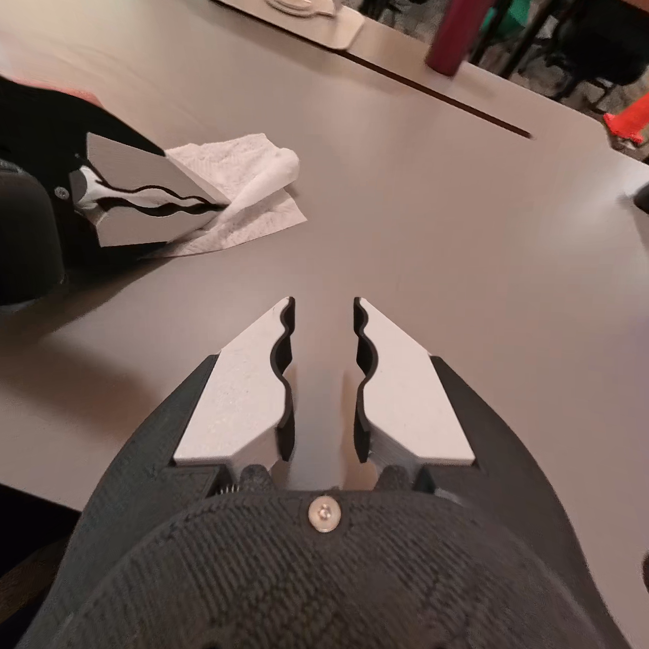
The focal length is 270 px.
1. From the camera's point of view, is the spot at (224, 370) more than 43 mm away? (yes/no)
yes
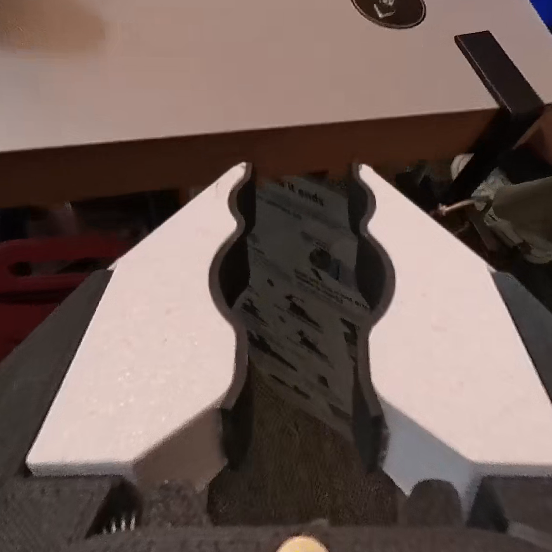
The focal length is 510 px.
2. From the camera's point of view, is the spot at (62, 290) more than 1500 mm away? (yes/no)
no
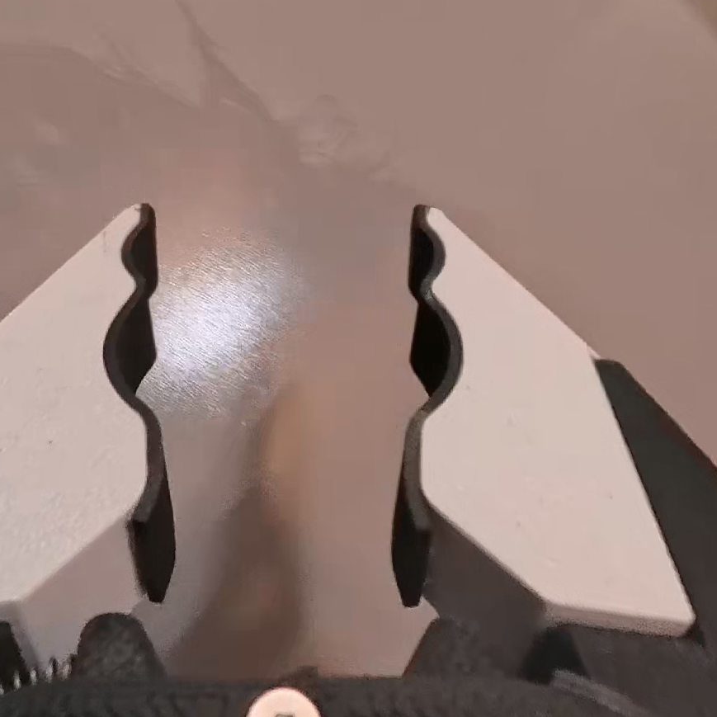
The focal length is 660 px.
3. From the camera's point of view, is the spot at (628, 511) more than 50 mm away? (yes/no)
yes
